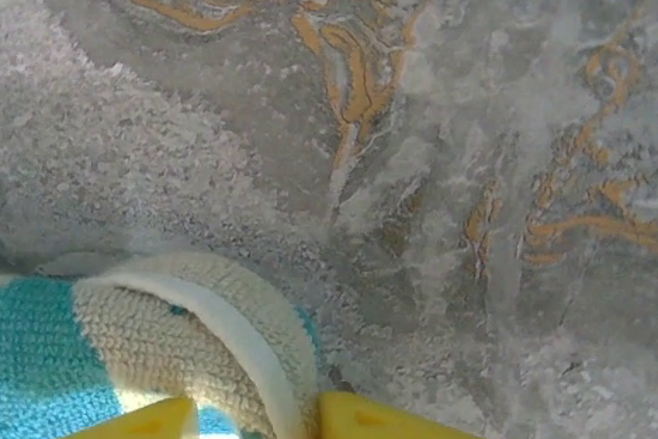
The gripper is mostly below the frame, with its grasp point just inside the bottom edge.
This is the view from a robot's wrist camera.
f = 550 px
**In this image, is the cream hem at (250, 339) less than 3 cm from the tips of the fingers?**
yep

